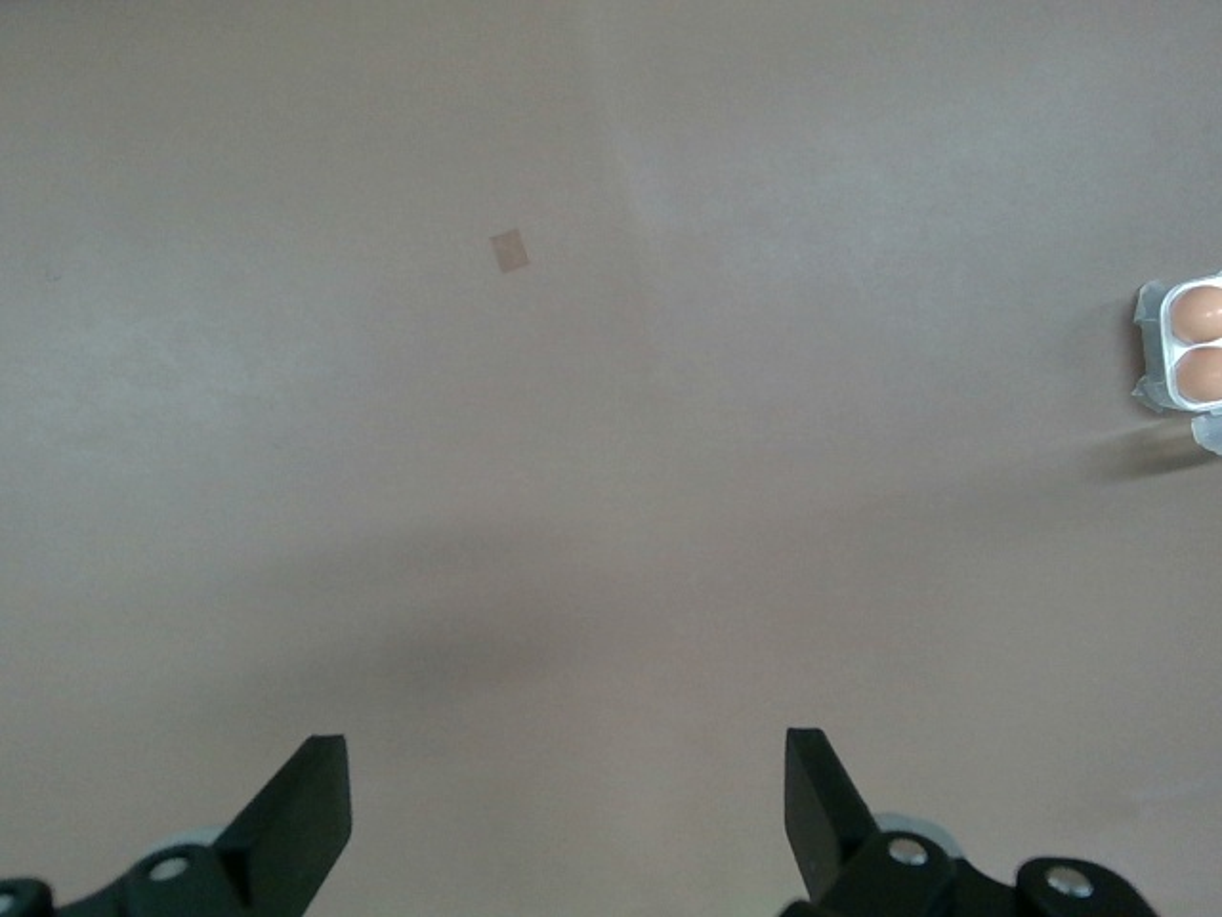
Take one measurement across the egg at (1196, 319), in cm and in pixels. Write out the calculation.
Real span ~ 4.0 cm
Edges: (1196, 287), (1196, 341)
Apparent span = 341 - 287 = 54 px
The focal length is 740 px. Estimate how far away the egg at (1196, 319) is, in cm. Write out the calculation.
Distance from the camera = focal length * real span / apparent span = 740 * 4.0 / 54 = 54.8 cm
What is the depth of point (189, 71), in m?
0.57
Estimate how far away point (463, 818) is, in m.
0.66
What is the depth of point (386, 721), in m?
0.64
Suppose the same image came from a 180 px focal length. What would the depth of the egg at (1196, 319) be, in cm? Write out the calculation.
Distance from the camera = focal length * real span / apparent span = 180 * 4.0 / 54 = 13.3 cm
